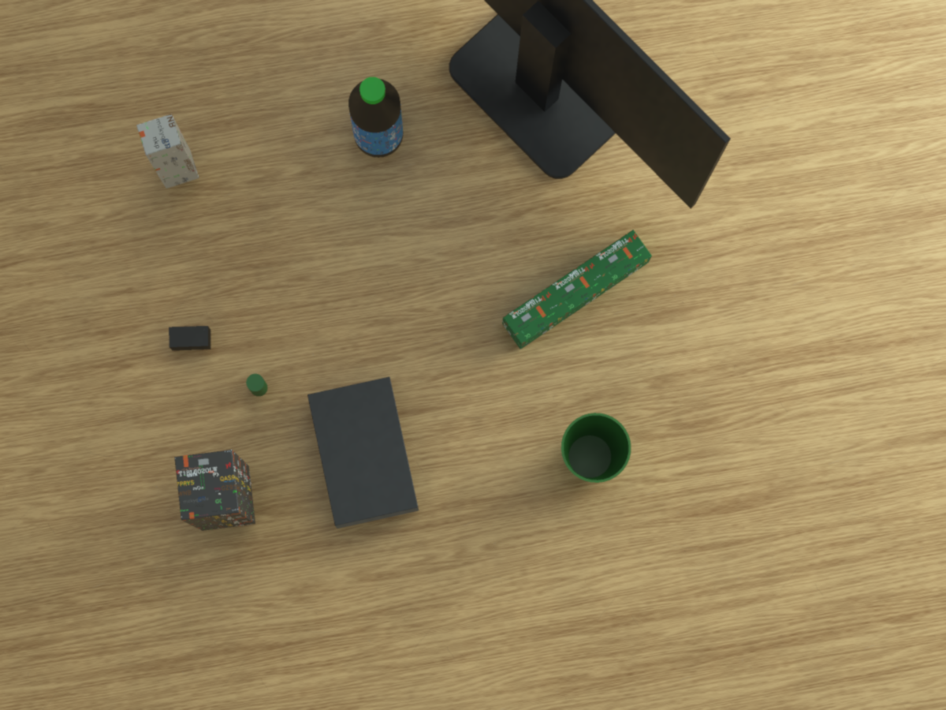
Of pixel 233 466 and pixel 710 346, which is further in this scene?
pixel 710 346

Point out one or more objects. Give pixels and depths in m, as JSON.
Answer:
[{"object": "box", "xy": [576, 289], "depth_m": 2.465}]

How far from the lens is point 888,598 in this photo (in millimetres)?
2457

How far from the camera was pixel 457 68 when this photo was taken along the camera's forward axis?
2.545 meters

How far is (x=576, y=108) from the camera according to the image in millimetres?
2539

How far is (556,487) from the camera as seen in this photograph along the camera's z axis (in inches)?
97.39

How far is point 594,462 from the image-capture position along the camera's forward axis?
247.5 cm

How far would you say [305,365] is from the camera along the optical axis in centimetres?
249.4

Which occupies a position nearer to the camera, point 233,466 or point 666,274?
point 233,466

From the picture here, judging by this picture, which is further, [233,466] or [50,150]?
[50,150]

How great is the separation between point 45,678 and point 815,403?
1.024 m

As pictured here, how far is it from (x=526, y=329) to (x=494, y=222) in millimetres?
159

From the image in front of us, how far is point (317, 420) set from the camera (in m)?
2.429

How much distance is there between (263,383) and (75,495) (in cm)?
27.9

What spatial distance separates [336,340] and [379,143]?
0.256 metres

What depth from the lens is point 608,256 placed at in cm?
247.2

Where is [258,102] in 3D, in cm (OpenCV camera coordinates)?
(-27.7, -32.7, 254.6)

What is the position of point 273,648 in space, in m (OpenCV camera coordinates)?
(-0.247, 0.364, 2.440)
